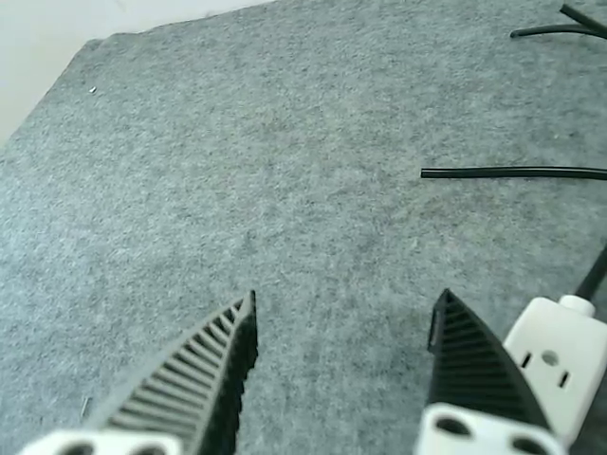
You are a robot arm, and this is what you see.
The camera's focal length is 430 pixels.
The depth of the spot at (x=92, y=217) is 30.4 centimeters.
The vector from the spot at (x=548, y=14) to the spot at (x=92, y=217) has a length of 33.3 centimeters.
The camera is separated from the spot at (x=172, y=132) by 33.2 centimeters.
Measured from the camera, the closer of the spot at (x=548, y=14) and the spot at (x=125, y=344) is the spot at (x=125, y=344).
From the viewpoint, the spot at (x=19, y=185) is farther than the spot at (x=386, y=121) by approximately 9.5 centimeters.
The straight-line distance between the spot at (x=386, y=121) and the spot at (x=172, y=132) is 16.7 centimeters.
